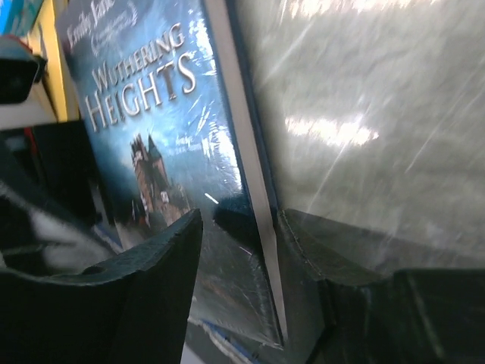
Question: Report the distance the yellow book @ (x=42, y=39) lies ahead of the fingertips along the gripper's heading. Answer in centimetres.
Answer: ~20.6 centimetres.

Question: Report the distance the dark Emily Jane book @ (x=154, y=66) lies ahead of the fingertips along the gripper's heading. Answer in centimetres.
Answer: ~5.1 centimetres.

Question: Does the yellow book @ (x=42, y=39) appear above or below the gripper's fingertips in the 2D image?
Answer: Above.

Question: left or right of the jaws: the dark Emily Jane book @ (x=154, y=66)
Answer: Left.

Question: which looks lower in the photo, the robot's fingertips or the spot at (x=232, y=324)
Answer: The spot at (x=232, y=324).

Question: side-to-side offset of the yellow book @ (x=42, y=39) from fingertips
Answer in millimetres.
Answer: Left: 197 millimetres.

